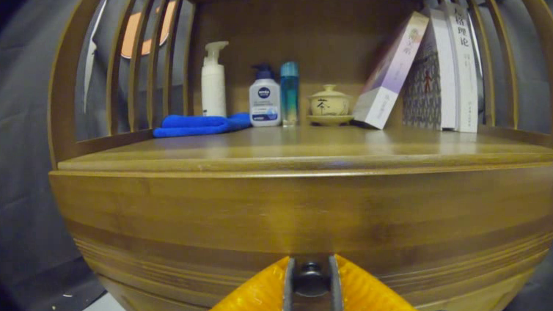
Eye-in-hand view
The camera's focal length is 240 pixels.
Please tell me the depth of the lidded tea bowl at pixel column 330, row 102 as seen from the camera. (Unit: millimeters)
about 385 mm

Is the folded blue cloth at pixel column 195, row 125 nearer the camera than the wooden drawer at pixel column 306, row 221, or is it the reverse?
the wooden drawer

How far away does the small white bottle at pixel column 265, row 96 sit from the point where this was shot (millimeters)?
about 434 mm

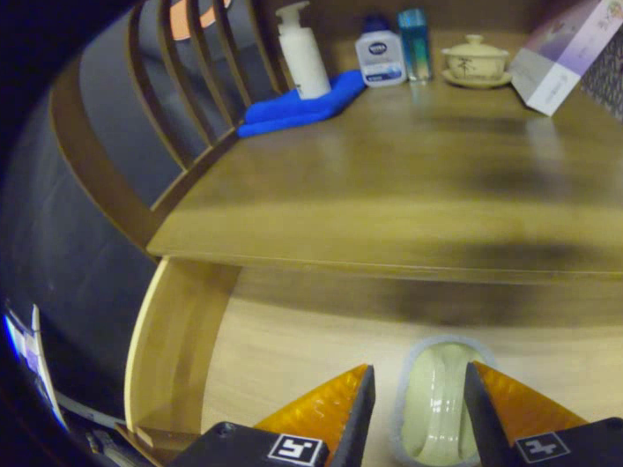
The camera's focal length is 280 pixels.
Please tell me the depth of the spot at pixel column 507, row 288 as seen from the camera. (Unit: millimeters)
about 190 mm

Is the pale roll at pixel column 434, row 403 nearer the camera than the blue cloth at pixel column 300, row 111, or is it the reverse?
the pale roll

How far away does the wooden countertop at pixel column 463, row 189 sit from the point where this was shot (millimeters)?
about 144 mm

